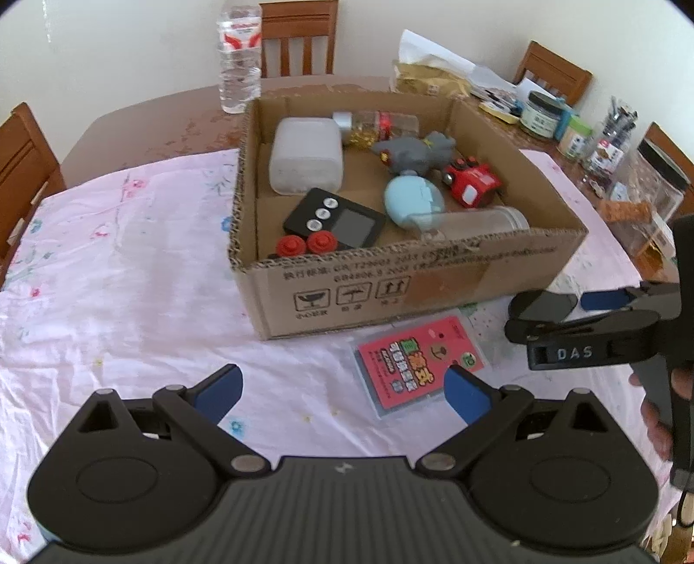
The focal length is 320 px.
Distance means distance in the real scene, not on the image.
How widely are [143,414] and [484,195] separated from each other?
0.935ft

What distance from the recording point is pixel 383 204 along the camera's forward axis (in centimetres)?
27.0

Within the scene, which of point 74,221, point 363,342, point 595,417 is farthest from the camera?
point 74,221

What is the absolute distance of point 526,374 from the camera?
0.682 feet

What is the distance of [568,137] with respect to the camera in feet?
1.378

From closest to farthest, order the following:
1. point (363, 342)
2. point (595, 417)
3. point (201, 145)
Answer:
point (595, 417), point (363, 342), point (201, 145)

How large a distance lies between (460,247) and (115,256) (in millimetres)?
281

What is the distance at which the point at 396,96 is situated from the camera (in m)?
0.320

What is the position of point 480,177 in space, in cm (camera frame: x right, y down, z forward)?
(12.4, -10.3, 26.2)

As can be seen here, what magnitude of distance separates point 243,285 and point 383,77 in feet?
1.984

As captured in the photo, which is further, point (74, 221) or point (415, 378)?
point (74, 221)

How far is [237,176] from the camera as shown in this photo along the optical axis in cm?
19.9

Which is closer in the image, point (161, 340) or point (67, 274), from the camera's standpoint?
point (161, 340)

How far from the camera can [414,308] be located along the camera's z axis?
0.216 m

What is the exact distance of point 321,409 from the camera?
0.188 meters

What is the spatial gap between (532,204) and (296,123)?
0.234 meters

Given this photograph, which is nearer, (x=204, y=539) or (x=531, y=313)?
(x=204, y=539)

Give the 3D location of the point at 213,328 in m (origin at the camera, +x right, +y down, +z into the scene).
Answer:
(-0.091, 0.026, 0.212)

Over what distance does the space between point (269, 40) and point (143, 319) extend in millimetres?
1125

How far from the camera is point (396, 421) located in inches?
7.34

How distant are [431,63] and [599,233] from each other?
37.1 centimetres

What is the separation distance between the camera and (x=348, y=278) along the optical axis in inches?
6.75

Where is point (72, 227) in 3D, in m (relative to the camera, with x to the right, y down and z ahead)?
(-0.300, -0.071, 0.258)
